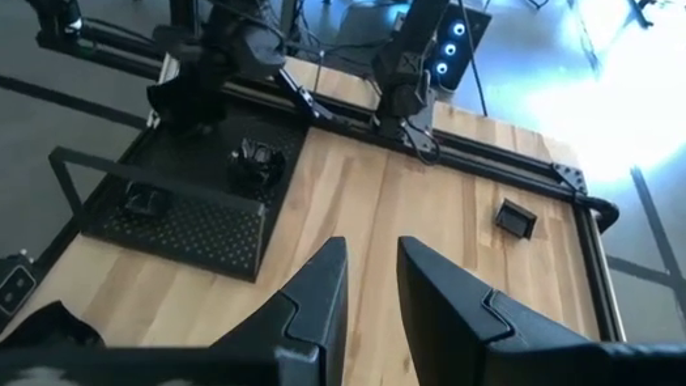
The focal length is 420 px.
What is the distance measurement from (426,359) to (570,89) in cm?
318.7

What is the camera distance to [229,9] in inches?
19.85

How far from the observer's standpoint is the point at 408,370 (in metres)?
0.52

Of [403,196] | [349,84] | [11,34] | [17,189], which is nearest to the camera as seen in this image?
[403,196]

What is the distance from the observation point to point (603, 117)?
8.784ft

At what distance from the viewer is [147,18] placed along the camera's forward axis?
2212 mm

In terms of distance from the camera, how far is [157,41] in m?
0.51

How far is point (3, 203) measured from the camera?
4.651ft

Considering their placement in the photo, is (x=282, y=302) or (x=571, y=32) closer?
(x=282, y=302)

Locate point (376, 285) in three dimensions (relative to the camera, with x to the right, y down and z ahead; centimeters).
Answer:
(4.7, 12.7, 58.7)

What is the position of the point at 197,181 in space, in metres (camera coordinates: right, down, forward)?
(-0.216, -0.018, 0.634)

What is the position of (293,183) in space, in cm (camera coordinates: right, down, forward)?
(-7.8, -1.5, 67.3)

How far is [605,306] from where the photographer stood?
628 millimetres

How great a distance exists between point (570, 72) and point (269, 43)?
301.3 cm

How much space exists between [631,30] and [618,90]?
116.4cm

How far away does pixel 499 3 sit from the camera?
340.8 cm

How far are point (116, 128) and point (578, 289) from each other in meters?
1.73

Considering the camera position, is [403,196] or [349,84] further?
[349,84]

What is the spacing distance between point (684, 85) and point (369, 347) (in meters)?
3.81

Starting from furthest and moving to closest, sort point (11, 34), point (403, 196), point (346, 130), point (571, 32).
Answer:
point (571, 32), point (11, 34), point (346, 130), point (403, 196)

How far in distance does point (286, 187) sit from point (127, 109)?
147.2cm

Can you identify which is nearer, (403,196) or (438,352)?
(438,352)

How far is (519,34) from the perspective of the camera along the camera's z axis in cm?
314.7
